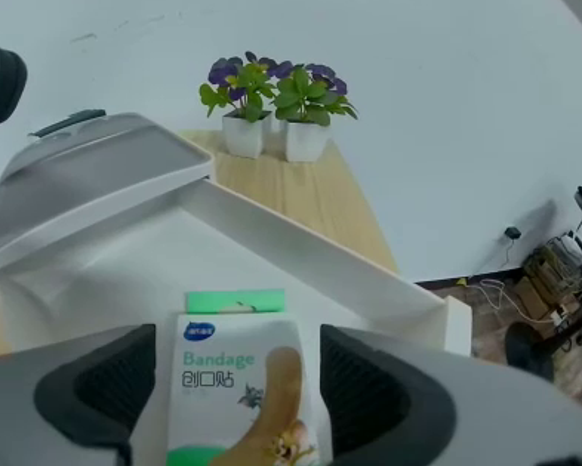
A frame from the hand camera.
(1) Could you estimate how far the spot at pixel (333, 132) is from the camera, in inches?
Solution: 19.9in
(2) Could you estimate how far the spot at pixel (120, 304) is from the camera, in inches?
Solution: 5.2in
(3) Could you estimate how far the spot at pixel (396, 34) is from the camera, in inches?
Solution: 14.5in
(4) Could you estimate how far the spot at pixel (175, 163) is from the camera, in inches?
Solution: 5.9in
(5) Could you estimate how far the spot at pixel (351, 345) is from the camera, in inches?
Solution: 2.9in
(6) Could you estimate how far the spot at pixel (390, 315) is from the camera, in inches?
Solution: 5.7in
